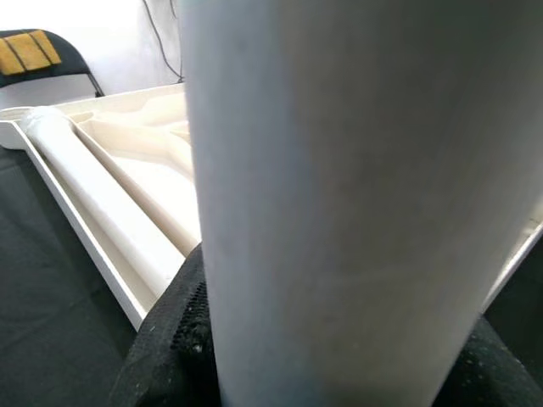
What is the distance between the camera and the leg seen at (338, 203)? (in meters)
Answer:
0.047 m
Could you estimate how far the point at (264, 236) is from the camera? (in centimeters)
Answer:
5.3 cm
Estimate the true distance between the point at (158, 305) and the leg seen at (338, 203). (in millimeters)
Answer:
42 mm
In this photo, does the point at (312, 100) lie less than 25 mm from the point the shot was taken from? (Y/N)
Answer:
N
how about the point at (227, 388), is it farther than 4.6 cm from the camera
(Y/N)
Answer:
Y
